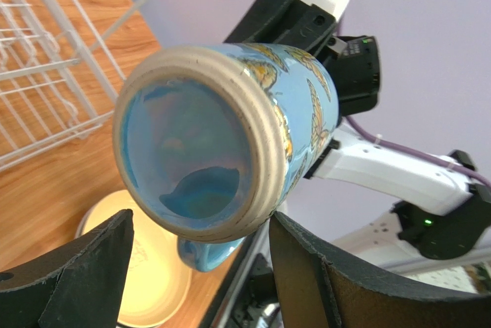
The side of the gripper that the green light at x=428, y=221 is on is the right.
Depth-wise, along the approach, the green light at x=428, y=221 lies in front of the fingers by 143 millimeters.
